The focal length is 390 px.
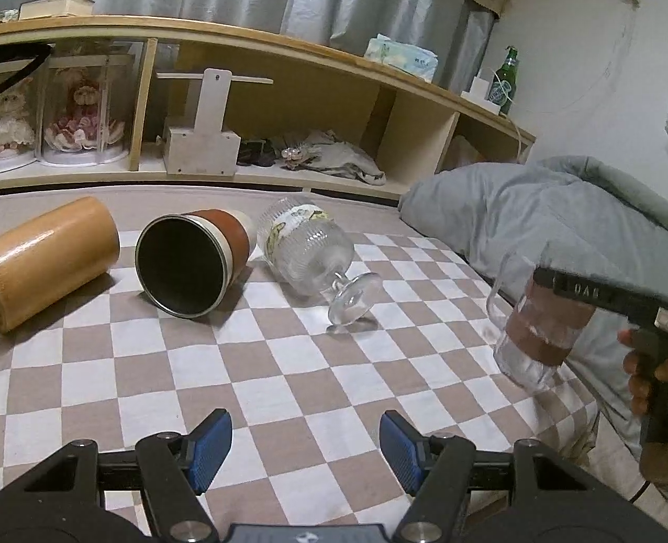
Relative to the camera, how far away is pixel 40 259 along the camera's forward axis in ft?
0.735

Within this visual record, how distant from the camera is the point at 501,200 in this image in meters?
0.719

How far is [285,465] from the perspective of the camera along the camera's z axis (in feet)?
0.693

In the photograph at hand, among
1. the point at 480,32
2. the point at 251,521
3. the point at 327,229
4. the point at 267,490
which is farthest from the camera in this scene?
the point at 480,32

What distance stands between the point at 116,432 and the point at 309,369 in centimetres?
14.9

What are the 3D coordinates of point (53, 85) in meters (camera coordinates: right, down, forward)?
(-0.518, -0.383, 0.544)

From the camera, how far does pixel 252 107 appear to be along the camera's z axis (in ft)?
2.919

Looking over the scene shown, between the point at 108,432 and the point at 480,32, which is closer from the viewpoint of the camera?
the point at 108,432

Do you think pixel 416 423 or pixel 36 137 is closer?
pixel 416 423

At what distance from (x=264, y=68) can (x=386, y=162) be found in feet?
1.415

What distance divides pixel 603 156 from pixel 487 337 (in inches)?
32.36

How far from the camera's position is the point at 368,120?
1070 mm

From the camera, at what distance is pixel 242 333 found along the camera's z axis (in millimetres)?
300

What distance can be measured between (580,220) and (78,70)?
3.203 feet

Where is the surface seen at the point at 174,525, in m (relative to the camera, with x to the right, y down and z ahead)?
(-0.028, 0.044, 0.054)

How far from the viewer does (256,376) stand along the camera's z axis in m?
0.267

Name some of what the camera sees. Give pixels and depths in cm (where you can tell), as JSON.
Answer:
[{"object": "brown-banded steel mug", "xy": [194, 269], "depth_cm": 31.2}, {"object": "clear goblet", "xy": [312, 258]}, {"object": "wooden cup", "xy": [45, 261], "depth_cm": 22.8}, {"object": "checkered cloth", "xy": [254, 363], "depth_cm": 27.7}, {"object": "wooden shelf", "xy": [202, 101], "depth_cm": 60.5}, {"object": "grey duvet", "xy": [542, 217], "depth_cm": 65.4}]

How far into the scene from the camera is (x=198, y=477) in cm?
8.5
